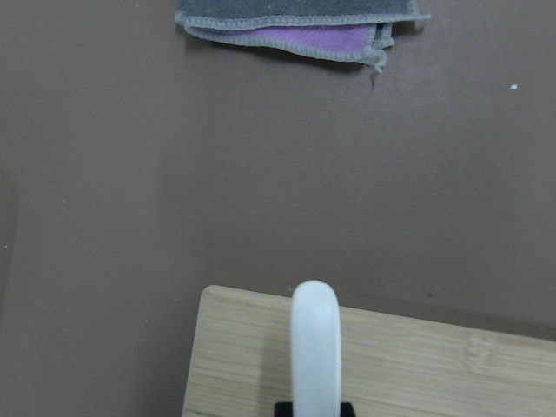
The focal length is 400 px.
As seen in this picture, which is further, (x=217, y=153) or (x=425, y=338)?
(x=217, y=153)

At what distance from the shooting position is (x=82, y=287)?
9.34 inches

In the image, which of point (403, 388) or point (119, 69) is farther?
point (119, 69)

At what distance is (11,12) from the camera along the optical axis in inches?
9.81

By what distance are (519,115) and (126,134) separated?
0.23 metres

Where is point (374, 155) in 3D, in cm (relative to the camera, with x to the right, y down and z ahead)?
(5.4, -2.9, 22.7)

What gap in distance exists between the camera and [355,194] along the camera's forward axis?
0.744ft

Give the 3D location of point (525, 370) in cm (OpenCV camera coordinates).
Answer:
(12.2, 8.1, 19.9)

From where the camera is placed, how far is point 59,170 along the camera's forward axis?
0.24m

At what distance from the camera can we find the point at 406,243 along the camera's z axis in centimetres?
22.3

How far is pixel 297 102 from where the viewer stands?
0.23 meters

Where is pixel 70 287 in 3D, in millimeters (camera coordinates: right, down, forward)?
(-123, 48, 238)

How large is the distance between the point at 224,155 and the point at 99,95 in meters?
0.09

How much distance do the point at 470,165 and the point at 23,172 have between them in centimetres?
26.2

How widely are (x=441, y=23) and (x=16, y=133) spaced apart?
26.0 cm

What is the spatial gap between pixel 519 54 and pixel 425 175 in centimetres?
8.5

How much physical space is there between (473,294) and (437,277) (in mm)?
21

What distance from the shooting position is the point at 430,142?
22.5 centimetres

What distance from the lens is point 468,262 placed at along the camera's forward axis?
22.0 cm

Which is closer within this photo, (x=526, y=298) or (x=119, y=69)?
(x=526, y=298)

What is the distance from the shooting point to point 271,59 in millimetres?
234
